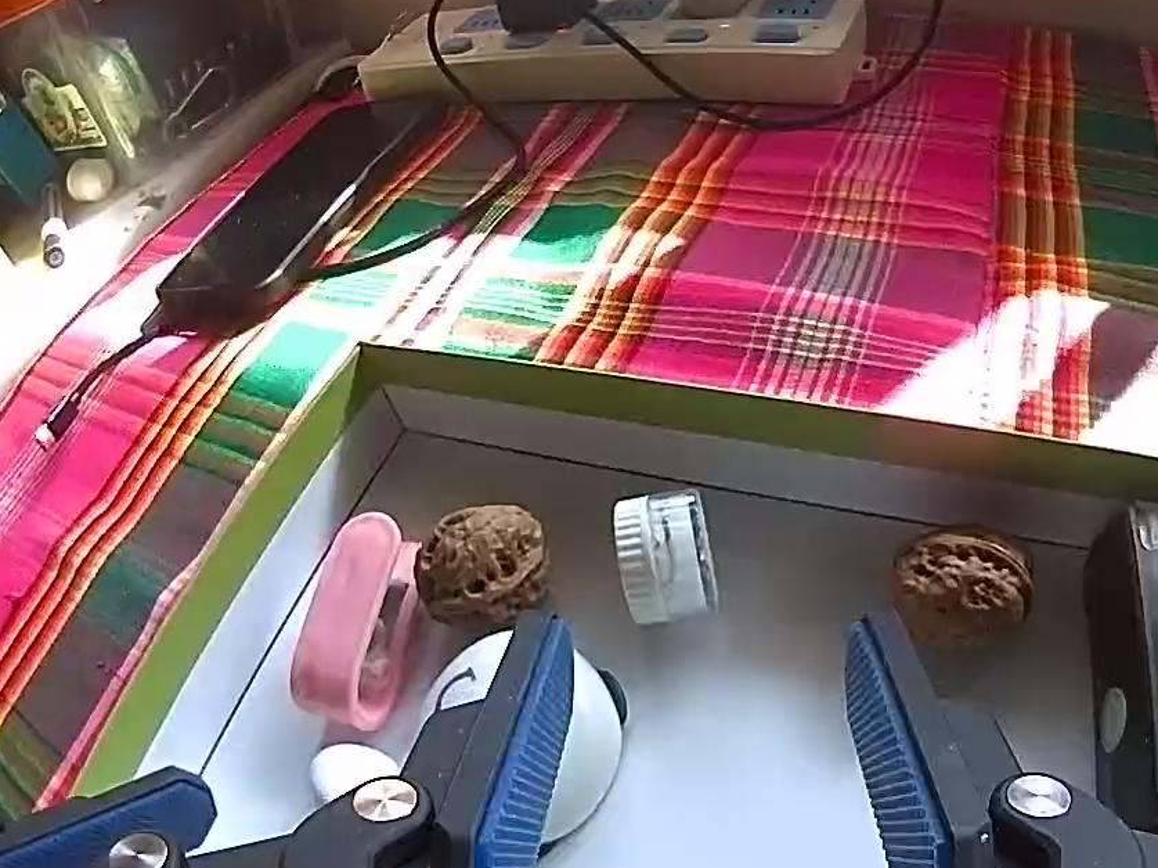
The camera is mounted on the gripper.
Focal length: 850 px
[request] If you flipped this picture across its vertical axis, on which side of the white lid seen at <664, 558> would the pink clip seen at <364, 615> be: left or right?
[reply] right
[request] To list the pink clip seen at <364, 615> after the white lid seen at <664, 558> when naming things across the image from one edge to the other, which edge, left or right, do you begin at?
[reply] right
